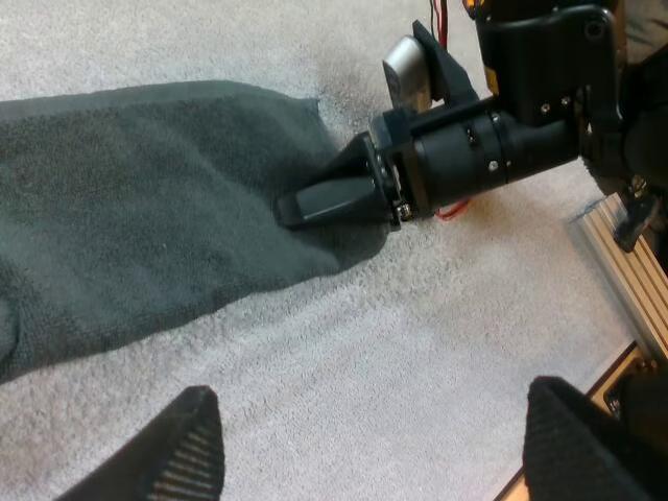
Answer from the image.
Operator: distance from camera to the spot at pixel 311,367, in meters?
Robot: 0.381 meters
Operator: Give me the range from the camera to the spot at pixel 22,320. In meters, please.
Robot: 0.303 meters
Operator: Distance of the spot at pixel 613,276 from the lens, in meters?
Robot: 0.577 meters
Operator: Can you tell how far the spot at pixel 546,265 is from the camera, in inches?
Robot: 21.6 inches
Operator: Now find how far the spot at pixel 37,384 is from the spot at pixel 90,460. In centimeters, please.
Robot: 4.3 centimeters
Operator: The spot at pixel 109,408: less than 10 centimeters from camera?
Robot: No
